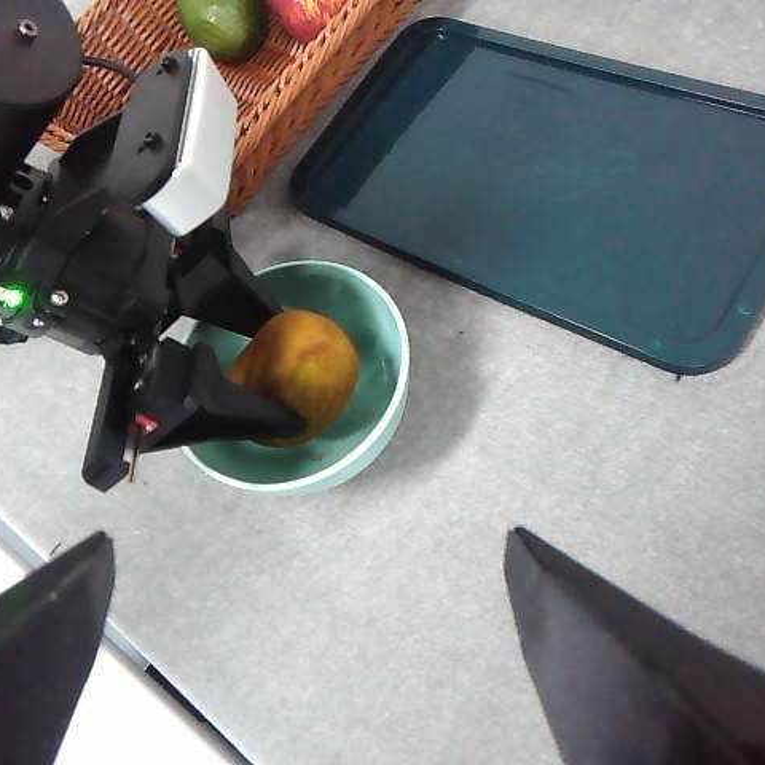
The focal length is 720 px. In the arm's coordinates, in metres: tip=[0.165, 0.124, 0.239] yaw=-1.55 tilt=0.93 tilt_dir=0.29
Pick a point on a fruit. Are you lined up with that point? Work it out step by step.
Fruit: at (298, 370)
Spot straight below the gripper: (477, 695)
Offset right in the picture ≈ -0.053 m
Offset up in the picture ≈ 0.124 m
Picture right, in the arm's axes = (cos(yaw), sin(yaw)) = (cos(-1.55), sin(-1.55)) = (0.021, -1.000)
Picture up, in the arm's axes = (-sin(yaw), cos(yaw)) = (1.000, 0.021)
Move = offset right × picture right + offset up × picture up = -0.053 × (0.021, -1.000) + 0.124 × (1.000, 0.021) = (0.123, 0.056) m
New position = tip + move = (0.165, 0.124) + (0.123, 0.056) = (0.288, 0.180) m
Distance to move = √(0.123² + 0.056²) = 0.135 m
Lined up (within 0.02 m)? 0.135 ≥ 0.02, so no
